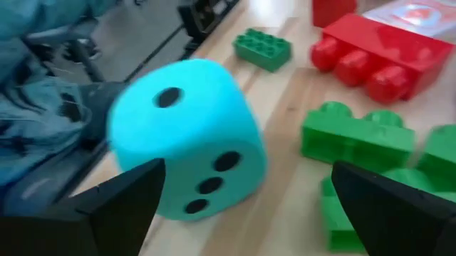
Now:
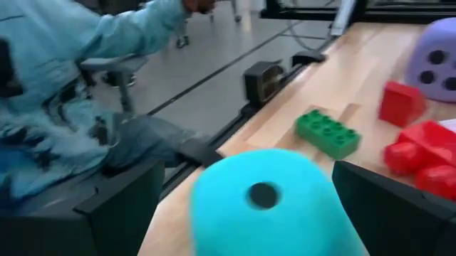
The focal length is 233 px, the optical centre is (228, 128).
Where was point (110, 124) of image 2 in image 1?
[78, 99]
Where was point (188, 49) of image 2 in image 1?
[148, 4]
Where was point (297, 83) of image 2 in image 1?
[239, 9]
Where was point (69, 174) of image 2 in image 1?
[48, 155]
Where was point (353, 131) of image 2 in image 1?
[283, 40]
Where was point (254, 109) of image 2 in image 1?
[198, 43]
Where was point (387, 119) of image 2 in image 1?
[320, 24]
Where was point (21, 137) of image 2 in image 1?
out of view
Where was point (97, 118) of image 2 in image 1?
[63, 95]
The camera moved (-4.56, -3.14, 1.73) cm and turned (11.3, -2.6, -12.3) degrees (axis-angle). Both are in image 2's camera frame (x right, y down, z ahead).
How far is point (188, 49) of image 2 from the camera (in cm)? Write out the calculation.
In image 1: (148, 4)
Lens distortion: small
Corrected for the turn = (148, 4) rotated by (-11.3, 2.6, 12.3) degrees = (187, 47)
Parallax in y = 47 − 49 = -2 px, too small to triangulate
Depth ≈ 343.3 cm
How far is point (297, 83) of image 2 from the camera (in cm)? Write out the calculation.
In image 1: (239, 9)
Lens distortion: small
Corrected for the turn = (239, 9) rotated by (-11.3, 2.6, 12.3) degrees = (267, 67)
Parallax in x = 267 − 297 = -30 px
Pixels from centre = 267 − 228 = 39 px
Depth = (focal length × move right − pixels from centre × move ahead) ÷ parallax = (233 × (-4.56) − 39 × 1.73) ÷ (-30) = (-1062.48 − 67.47) ÷ (-30) = -1129.95 ÷ (-30) = 37.7 cm
